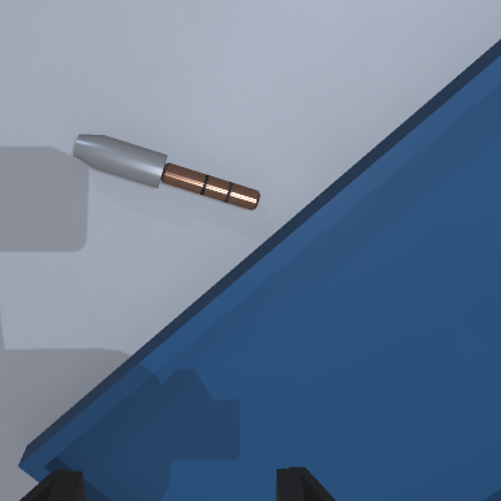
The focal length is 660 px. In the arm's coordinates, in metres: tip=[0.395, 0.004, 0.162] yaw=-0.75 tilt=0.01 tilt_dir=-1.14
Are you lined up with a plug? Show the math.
Plug: at (156, 169)
Spot straight below the gripper: (197, 286)
Offset right in the image: about -0.011 m
Offset up in the image: about 0.041 m
Image right, in the arm's axes = (cos(yaw), sin(yaw)) = (cos(-0.75), sin(-0.75)) = (0.732, -0.682)
Image up, in the arm's axes = (-sin(yaw), cos(yaw)) = (0.682, 0.732)
Move = offset right * image right + offset up * image up = -0.011 * (0.732, -0.682) + 0.041 * (0.682, 0.732) = (0.020, 0.038) m
New position = tip + move = (0.395, 0.004) + (0.020, 0.038) = (0.415, 0.042) m
Length of the move = sqrt(0.020^2 + 0.038^2) = 0.043 m
Lined up (within 0.02 m)? 0.043 >= 0.02, so no
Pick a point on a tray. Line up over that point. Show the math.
Tray: at (406, 333)
Spot straight below the gripper: (197, 286)
Offset right in the image: about 0.070 m
Offset up in the image: about -0.017 m
Image right, in the arm's axes = (cos(yaw), sin(yaw)) = (cos(-0.75), sin(-0.75)) = (0.732, -0.682)
Image up, in the arm's axes = (-sin(yaw), cos(yaw)) = (0.682, 0.732)
Move = offset right * image right + offset up * image up = 0.070 * (0.732, -0.682) + (-0.017) * (0.682, 0.732) = (0.040, -0.060) m
New position = tip + move = (0.395, 0.004) + (0.040, -0.060) = (0.435, -0.056) m
Length of the move = sqrt(0.040^2 + (-0.060)^2) = 0.072 m
Lined up before moving (within 0.02 m)? 0.072 >= 0.02, so no
